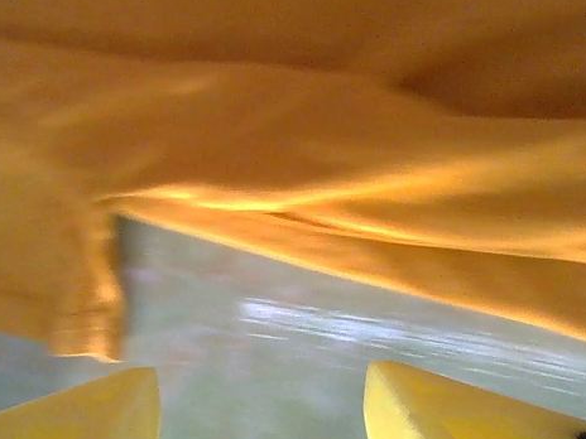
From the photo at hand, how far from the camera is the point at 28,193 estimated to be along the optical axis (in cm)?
19.0

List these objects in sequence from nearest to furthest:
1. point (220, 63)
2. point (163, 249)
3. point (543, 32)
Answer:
point (543, 32) < point (220, 63) < point (163, 249)

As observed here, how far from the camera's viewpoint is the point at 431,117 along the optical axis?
13.4 cm

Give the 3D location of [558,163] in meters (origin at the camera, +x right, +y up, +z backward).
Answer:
(0.067, 0.014, -0.128)

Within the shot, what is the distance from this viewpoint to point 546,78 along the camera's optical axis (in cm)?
13.5

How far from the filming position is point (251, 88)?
153 millimetres

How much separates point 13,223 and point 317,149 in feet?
0.443

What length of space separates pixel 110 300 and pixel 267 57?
111 millimetres

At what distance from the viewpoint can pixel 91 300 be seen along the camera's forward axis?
192mm

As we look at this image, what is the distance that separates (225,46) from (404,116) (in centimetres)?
6.2

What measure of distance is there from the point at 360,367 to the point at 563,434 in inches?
4.25

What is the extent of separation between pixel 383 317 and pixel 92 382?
10.5 centimetres

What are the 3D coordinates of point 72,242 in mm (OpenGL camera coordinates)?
(-87, -9, -188)

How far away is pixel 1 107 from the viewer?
0.181 metres

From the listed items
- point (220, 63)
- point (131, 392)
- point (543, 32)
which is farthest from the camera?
point (220, 63)

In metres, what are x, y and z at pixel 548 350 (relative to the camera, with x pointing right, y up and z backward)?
(0.077, -0.039, -0.156)

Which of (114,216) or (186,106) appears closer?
(186,106)

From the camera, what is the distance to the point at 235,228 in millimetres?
159

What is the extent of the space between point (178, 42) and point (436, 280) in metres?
0.112

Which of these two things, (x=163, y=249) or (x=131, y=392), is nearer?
(x=131, y=392)

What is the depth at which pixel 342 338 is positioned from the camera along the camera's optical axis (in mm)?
172

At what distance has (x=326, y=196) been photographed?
143mm

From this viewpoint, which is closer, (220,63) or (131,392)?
(131,392)
